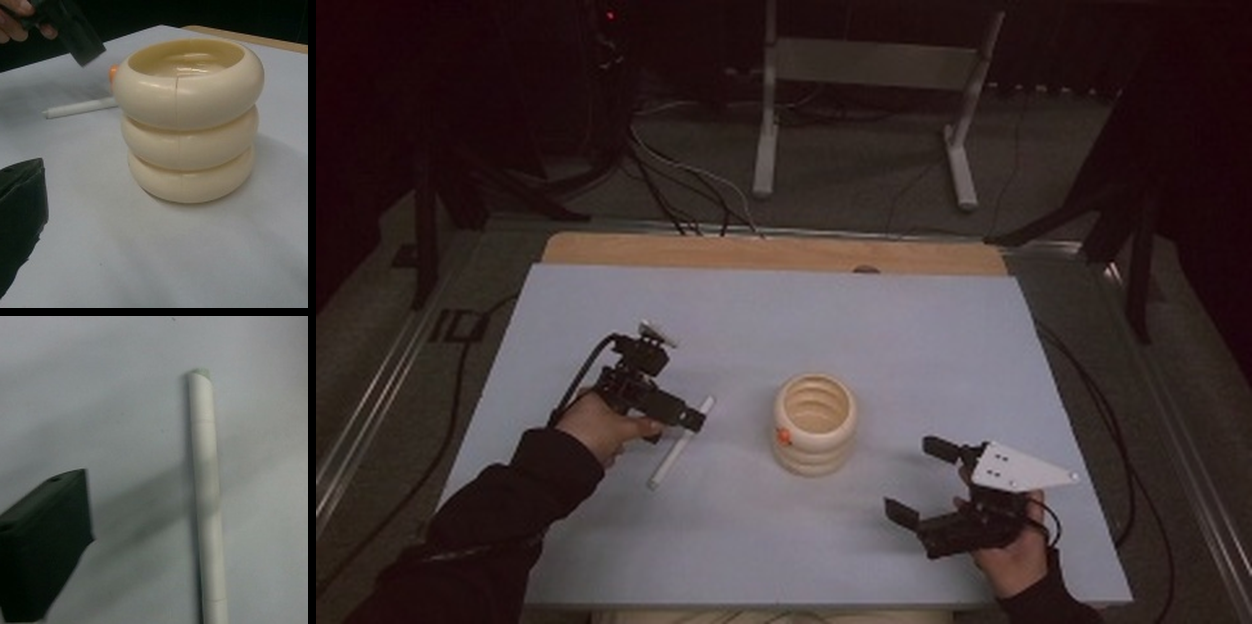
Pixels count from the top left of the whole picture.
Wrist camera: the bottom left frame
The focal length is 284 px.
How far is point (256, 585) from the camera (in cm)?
16.1
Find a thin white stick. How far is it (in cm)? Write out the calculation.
Location: (205, 498)
Endpoints: (195, 500), (220, 498)
Size in pixels = √((220 − 195)² + (500 − 498)²) = 25 px
Physical size ≈ 1.3 cm
Distance = focal length × physical size ÷ size in pixels = 284 × 1.3 ÷ 25 = 14.8 cm
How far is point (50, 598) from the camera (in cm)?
7.2
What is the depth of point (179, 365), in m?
0.160
